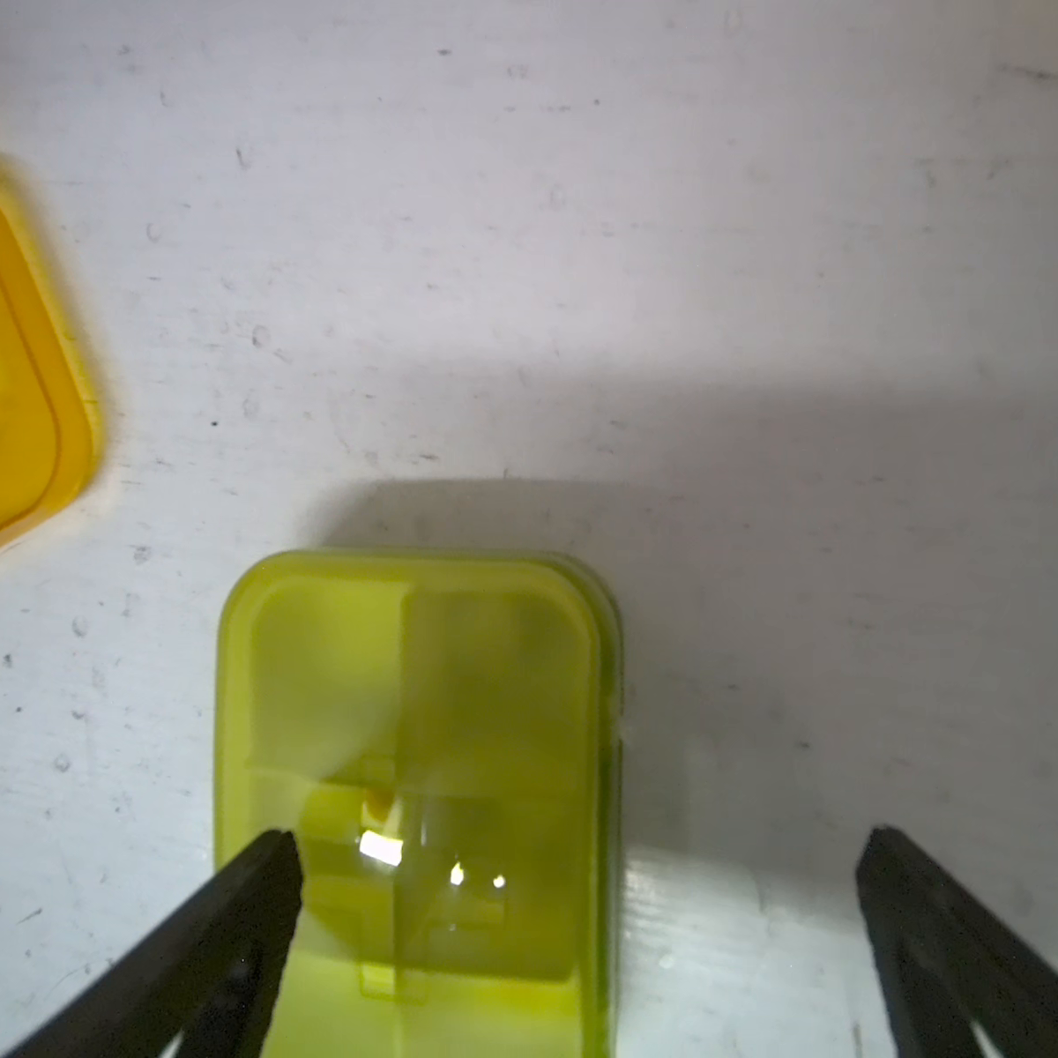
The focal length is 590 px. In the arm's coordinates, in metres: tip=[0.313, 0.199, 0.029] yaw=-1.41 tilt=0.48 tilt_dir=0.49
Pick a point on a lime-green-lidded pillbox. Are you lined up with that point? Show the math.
Lime-green-lidded pillbox: pixel (420, 681)
Going straight down, the gripper lands at: (588, 854)
Offset right in the image ≈ -0.029 m
Offset up in the image ≈ 0.025 m
Image right, in the arm's axes = (cos(yaw), sin(yaw)) = (cos(-1.41), sin(-1.41)) = (0.160, -0.987)
Image up, in the arm's axes = (-sin(yaw), cos(yaw)) = (0.987, 0.160)
Move = offset right × image right + offset up × image up = -0.029 × (0.160, -0.987) + 0.025 × (0.987, 0.160) = (0.020, 0.033) m
Goal = tip + move = (0.313, 0.199) + (0.020, 0.033) = (0.333, 0.232) m
Distance to move = √(0.020² + 0.033²) = 0.039 m
Lined up (within 0.02 m)? 0.039 ≥ 0.02, so no
